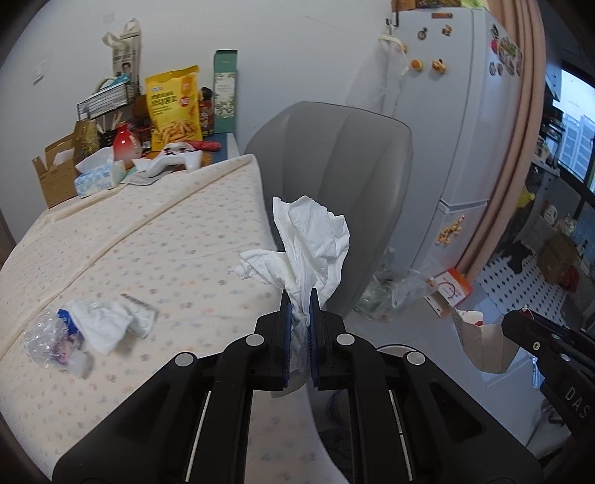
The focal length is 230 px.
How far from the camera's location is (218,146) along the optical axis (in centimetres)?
62.0

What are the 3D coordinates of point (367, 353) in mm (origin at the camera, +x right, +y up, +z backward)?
(24, -40, -70)

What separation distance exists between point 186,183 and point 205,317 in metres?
0.287

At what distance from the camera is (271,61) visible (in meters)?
0.747

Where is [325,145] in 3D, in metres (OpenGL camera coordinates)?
(0.072, 0.239, -0.551)

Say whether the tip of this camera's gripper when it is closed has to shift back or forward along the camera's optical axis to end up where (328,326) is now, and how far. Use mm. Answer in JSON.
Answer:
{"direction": "back", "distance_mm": 41}

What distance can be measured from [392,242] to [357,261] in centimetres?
79.3

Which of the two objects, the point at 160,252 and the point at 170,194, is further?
the point at 170,194

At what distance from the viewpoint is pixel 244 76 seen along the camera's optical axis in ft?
2.499

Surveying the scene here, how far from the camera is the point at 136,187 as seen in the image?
0.433 m

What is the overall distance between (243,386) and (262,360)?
1.7 centimetres

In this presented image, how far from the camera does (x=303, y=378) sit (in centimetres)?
10.5

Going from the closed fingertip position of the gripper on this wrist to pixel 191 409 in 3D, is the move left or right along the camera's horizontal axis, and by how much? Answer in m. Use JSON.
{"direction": "left", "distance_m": 0.033}

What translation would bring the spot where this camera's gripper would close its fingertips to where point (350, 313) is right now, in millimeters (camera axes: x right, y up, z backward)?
(260, -330, -923)

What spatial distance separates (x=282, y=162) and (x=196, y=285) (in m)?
0.462

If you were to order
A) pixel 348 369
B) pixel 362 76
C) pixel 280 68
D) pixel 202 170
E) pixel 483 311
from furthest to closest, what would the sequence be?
pixel 483 311 → pixel 362 76 → pixel 280 68 → pixel 202 170 → pixel 348 369

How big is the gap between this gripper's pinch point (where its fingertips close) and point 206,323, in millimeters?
132

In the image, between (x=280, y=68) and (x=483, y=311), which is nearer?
(x=280, y=68)

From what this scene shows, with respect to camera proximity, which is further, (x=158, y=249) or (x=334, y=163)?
(x=334, y=163)

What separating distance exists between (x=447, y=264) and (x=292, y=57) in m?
1.310

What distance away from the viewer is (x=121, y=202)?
384mm

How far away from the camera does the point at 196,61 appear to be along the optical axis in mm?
654

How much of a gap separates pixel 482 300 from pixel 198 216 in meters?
1.615

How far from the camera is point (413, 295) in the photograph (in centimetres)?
91.5

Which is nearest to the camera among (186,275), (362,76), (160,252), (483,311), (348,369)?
(348,369)

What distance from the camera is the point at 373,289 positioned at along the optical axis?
972 millimetres

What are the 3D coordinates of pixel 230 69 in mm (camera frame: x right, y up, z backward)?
(-258, 648, -675)
